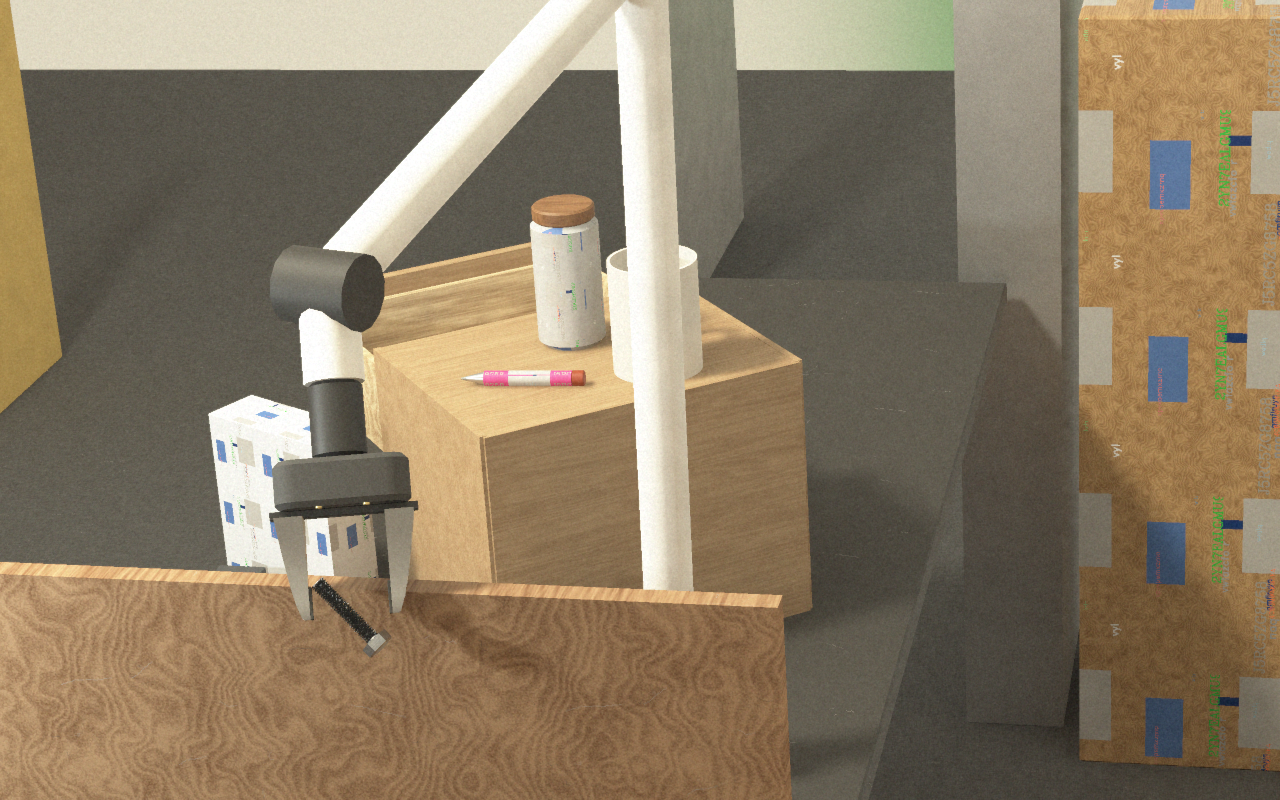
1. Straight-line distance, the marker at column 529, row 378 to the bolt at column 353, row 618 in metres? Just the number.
0.70
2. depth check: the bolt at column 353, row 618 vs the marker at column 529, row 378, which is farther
marker
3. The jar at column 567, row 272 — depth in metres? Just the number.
2.75
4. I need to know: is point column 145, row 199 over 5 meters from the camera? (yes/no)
yes
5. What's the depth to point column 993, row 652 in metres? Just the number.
3.89
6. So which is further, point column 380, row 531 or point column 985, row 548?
point column 985, row 548
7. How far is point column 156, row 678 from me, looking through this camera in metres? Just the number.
2.11
